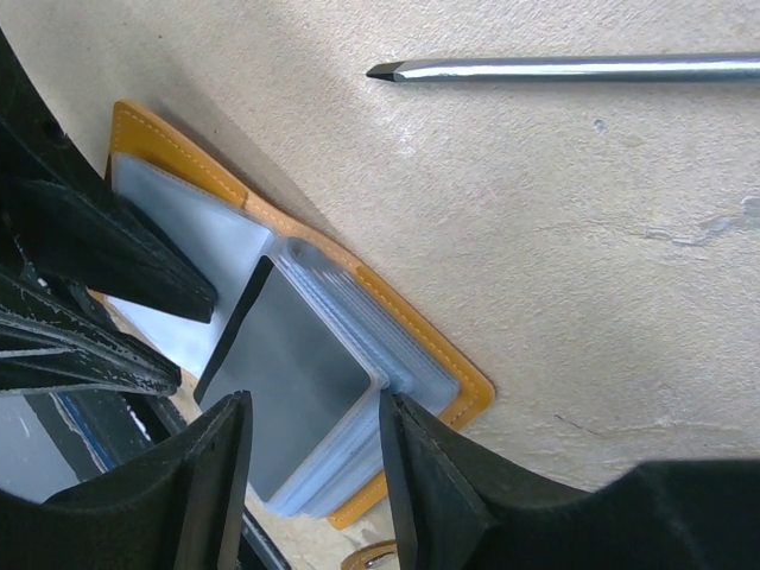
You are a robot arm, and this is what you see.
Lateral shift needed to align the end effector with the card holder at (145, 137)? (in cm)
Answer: Something like 6.2 cm left.
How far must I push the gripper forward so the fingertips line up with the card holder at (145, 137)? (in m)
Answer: 0.085 m more.
